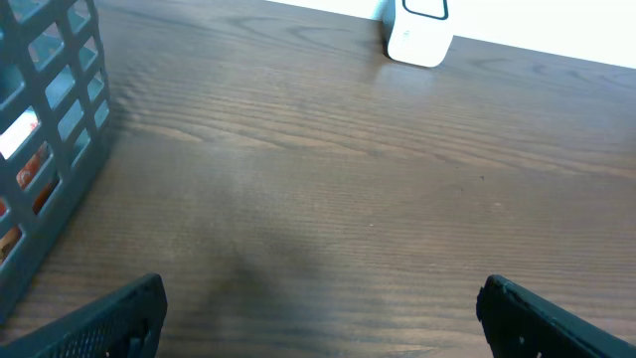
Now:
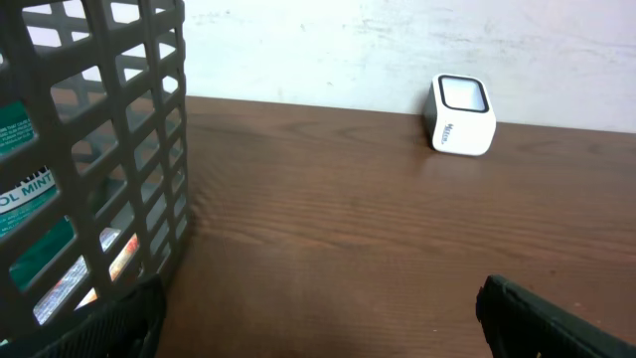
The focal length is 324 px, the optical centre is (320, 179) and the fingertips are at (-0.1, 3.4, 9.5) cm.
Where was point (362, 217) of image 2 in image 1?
[309, 119]
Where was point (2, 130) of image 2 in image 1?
out of view
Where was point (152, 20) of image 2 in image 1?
out of view
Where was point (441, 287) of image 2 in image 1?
[381, 188]
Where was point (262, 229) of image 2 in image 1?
[202, 126]
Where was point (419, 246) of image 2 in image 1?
[364, 149]
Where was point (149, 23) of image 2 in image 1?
out of view
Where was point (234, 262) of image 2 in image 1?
[169, 158]
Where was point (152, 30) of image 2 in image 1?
out of view
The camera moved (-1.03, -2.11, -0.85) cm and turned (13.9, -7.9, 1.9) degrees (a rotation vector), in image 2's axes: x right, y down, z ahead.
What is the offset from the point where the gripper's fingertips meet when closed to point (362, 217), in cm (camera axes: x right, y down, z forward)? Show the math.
Same point in image 1: (309, 119)
Lens distortion: small
With the camera's turn undone = (309, 119) rotated by (-13.9, 7.9, -1.9) degrees = (353, 198)
Disparity in y = 198 − 217 = -19 px
Pixels from centre = 198 − 179 = 19 px
Depth = (focal length × move down − pixels from centre × move ahead) / disparity = (324 × (-2.11) − 19 × (-0.85)) / (-19) = (-683.64 − (-16.15)) / (-19) = -667.49 / (-19) = 35.1 cm
Right of the camera = (x − centre x) × depth / focal length = (362 − 320) × 35.1 / 324 = 4.5 cm
Down from the camera = (y − centre y) × depth / focal length = (217 − 179) × 35.1 / 324 = 4.1 cm
Offset = (right, down, depth) − fingertips = (4.5, 4.1, 35.1) − (-0.1, 3.4, 9.5) = (4.6, 0.7, 25.6) cm
Between the fingers? no
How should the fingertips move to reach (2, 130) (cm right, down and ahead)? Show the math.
Same point in image 1: out of view, so can't triangulate
Estimated depth ≈ 14.5 cm
Right of the camera ≈ -14.4 cm
Down from the camera ≈ -2.2 cm
Offset = (right, down, depth) − fingertips = (-14.4, -2.2, 14.5) − (-0.1, 3.4, 9.5) = (-14.3, -5.6, 5.0) cm
Between the fingers? no
